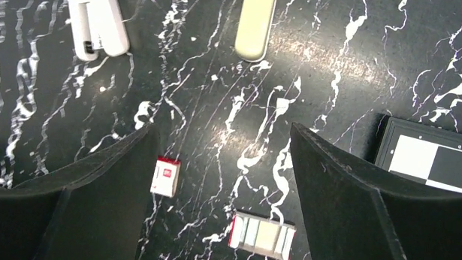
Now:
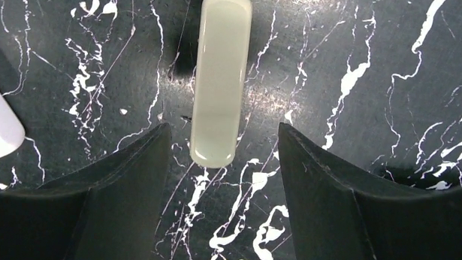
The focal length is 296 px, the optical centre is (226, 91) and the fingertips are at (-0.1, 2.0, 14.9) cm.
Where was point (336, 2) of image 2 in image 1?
out of view
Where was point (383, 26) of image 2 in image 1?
out of view
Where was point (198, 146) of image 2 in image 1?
[238, 39]
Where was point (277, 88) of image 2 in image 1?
[299, 30]
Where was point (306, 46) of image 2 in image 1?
[320, 0]
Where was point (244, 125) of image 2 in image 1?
[274, 57]
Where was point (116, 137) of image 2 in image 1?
[185, 57]
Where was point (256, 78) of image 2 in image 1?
[284, 21]
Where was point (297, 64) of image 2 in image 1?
[314, 13]
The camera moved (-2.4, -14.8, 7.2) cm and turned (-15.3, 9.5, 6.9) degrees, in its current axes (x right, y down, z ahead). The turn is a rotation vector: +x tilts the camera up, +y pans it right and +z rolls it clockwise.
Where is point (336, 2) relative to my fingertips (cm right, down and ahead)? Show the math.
Match in image 1: out of view, so can't triangulate
Estimated depth ~ 19.5 cm
Right of the camera = (x - centre x) * depth / focal length = (336 - 226) * 19.5 / 296 = 7.2 cm
Down from the camera = (y - centre y) * depth / focal length = (2 - 91) * 19.5 / 296 = -5.9 cm
Offset = (right, down, depth) - fingertips = (7.2, -5.9, 19.5) - (-0.1, 2.0, 14.9) = (7.3, -7.9, 4.6) cm
If I closed now, would that point be between the fingertips? no
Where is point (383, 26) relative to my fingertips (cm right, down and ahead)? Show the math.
Match in image 1: out of view, so can't triangulate
Estimated depth ~ 20.2 cm
Right of the camera = (x - centre x) * depth / focal length = (383 - 226) * 20.2 / 296 = 10.7 cm
Down from the camera = (y - centre y) * depth / focal length = (26 - 91) * 20.2 / 296 = -4.4 cm
Offset = (right, down, depth) - fingertips = (10.7, -4.4, 20.2) - (-0.1, 2.0, 14.9) = (10.8, -6.4, 5.3) cm
If I closed now, would that point be between the fingertips? no
